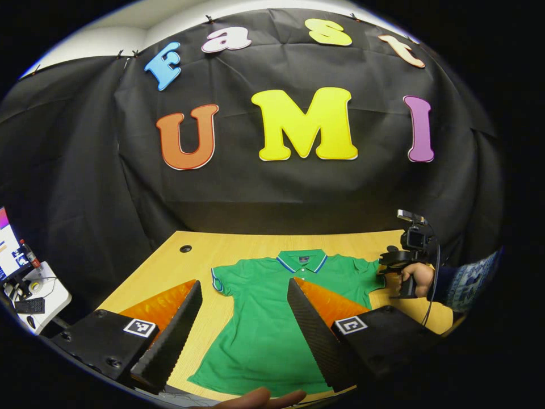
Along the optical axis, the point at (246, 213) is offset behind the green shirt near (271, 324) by 14.0 in.
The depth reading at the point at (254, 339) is 11.7 in.
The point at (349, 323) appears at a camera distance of 2.7 in.
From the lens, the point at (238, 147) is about 24.1 in away.
